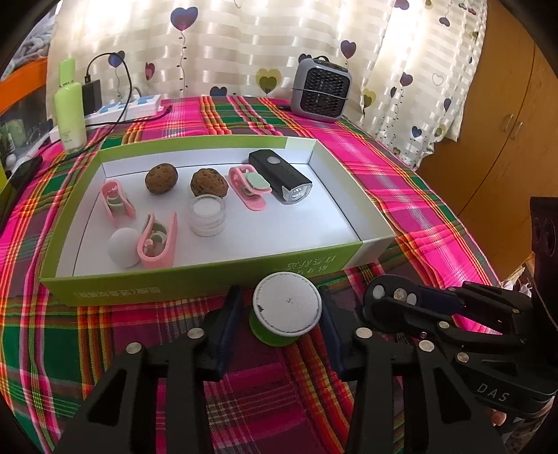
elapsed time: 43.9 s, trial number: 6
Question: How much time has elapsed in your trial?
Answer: 43.9 s

Question: farther from camera: the point at 444,271 than the box located at 209,279? (Y/N)
Answer: Y

Question: Which has more distance from the camera: the point at 230,321 or the point at 337,180?
Answer: the point at 337,180

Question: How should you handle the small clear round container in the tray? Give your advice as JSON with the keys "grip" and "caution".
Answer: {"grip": "light, from opposite sides", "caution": "avoid squeezing hard, as it may crack or slip"}

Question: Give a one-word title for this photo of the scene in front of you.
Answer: Tabletop

Question: Of the point at 135,240 and the point at 370,95, which has the smaller depth?
Answer: the point at 135,240

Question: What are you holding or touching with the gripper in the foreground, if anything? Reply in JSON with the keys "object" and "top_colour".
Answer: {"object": "small round item", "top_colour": "white"}

Question: If you measured straight from the box located at 209,279 to the spot located at 284,316 with a ruler, what would you get?
Answer: 0.044 m

